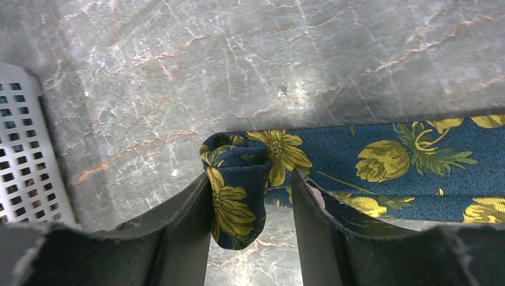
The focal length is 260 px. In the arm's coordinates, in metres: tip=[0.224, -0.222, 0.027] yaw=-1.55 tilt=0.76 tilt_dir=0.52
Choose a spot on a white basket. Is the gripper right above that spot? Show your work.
White basket: pixel (34, 199)
Spot straight below the gripper: (253, 175)
Error right in the picture ≈ -0.208 m
Error up in the picture ≈ -0.048 m
Picture right, in the arm's axes = (cos(yaw), sin(yaw)) = (cos(-1.55), sin(-1.55)) = (0.021, -1.000)
Picture up, in the arm's axes = (-sin(yaw), cos(yaw)) = (1.000, 0.021)
Move = error right × picture right + error up × picture up = -0.208 × (0.021, -1.000) + (-0.048) × (1.000, 0.021) = (-0.052, 0.207) m
Goal = tip + move = (0.224, -0.222) + (-0.052, 0.207) = (0.172, -0.015) m
Length of the move = √((-0.052)² + 0.207²) = 0.213 m
Lined up (within 0.02 m)? 0.213 ≥ 0.02, so no
